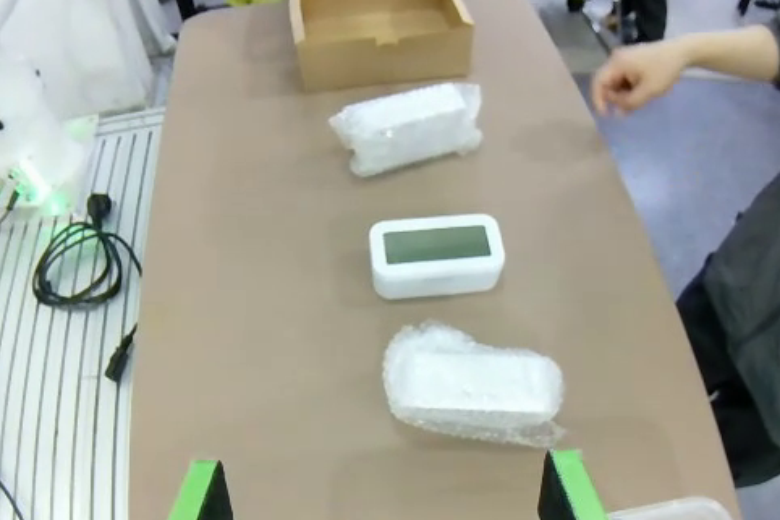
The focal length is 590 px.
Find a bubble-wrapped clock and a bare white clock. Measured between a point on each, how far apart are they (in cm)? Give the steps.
Bubble-wrapped clock: at (406, 127), depth: about 65.3 cm
Bare white clock: at (436, 255), depth: about 59.7 cm
Offset across the image: about 15.4 cm
Depth offset = 65.3 - 59.7 = 5.6 cm
Straight-line distance = sqrt(offset across the image^2 + depth offset^2) = sqrt(15.4^2 + 5.6^2) = 16.4 cm
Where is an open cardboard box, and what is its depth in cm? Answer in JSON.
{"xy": [377, 13], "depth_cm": 88.3}
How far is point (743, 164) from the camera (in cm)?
194.3
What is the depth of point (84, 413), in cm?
70.1
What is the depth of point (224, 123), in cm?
76.5
